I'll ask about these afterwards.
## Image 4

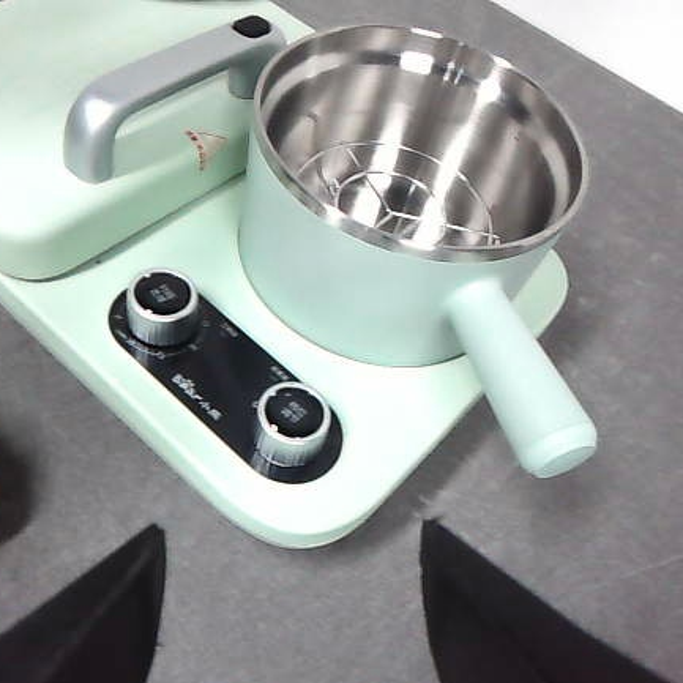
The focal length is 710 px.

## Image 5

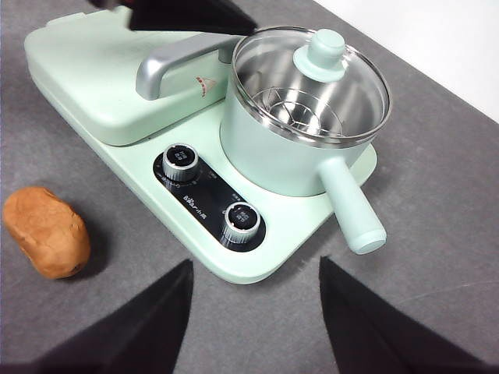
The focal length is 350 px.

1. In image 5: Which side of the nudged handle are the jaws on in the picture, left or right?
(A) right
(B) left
(A) right
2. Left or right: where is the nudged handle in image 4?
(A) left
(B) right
(A) left
